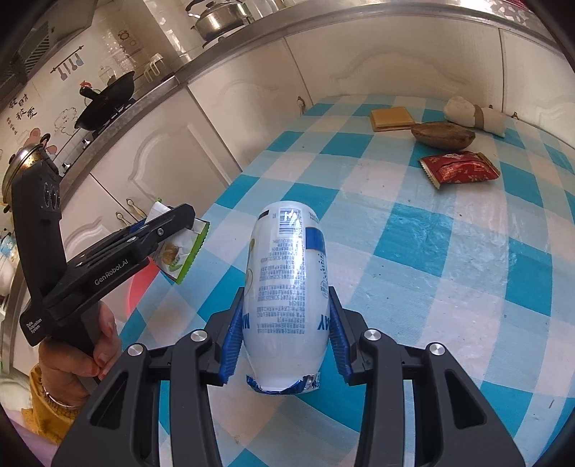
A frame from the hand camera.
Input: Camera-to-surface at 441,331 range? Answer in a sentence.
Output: The surface at 441,331 sits 105 mm from the camera.
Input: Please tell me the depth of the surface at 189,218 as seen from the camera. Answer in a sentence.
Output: Along the camera's viewing axis, the surface at 189,218 is 173 mm out.
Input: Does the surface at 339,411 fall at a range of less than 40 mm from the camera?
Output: No
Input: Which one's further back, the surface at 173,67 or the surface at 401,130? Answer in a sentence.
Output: Between the surface at 401,130 and the surface at 173,67, the one that lies farther from the camera is the surface at 173,67.
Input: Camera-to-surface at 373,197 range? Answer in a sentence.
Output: The surface at 373,197 sits 189 mm from the camera.
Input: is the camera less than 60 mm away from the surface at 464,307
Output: No
